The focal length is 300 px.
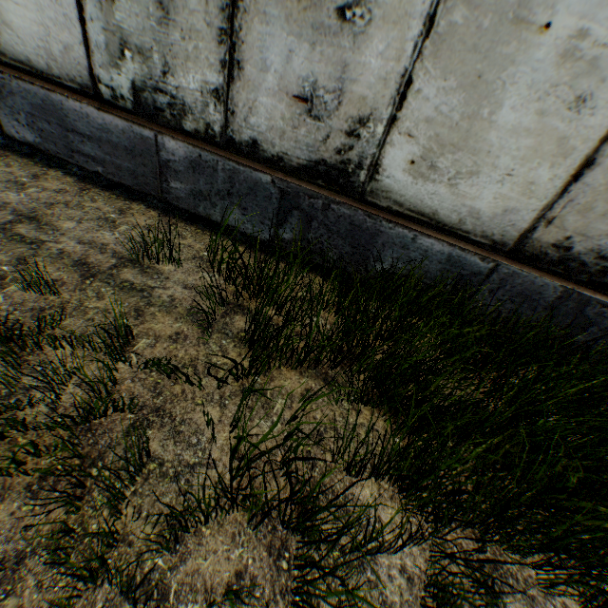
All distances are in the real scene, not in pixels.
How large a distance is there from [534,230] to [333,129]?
163 cm

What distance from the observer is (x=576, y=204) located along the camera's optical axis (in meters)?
2.04

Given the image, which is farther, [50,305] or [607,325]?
[607,325]

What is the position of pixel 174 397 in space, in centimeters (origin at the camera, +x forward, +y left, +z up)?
(182, 78, -56)

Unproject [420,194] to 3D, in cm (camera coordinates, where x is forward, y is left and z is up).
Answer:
(230, -88, 83)

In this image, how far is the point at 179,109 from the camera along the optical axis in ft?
8.15

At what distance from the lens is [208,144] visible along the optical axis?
258cm

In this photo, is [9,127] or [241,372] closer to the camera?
[241,372]

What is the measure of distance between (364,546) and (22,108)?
4.51m

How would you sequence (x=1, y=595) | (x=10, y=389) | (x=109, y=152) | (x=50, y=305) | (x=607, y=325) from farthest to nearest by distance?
(x=109, y=152) → (x=607, y=325) → (x=50, y=305) → (x=10, y=389) → (x=1, y=595)

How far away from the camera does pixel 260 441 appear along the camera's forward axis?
1.30 meters

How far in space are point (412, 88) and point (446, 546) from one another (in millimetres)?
2679

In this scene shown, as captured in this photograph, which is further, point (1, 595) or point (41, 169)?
point (41, 169)

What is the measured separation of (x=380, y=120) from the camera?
6.88 ft

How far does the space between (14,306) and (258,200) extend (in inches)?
75.0

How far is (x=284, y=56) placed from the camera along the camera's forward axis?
2.05 metres

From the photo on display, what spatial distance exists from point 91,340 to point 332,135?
2.12 meters

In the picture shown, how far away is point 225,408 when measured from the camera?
185cm

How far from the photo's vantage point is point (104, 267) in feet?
7.99

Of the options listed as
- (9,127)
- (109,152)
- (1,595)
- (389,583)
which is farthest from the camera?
(9,127)

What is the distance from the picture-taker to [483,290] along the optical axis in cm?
256

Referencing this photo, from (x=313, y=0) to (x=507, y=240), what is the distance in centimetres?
207

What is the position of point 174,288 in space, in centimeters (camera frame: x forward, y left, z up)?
(246, 105, 13)
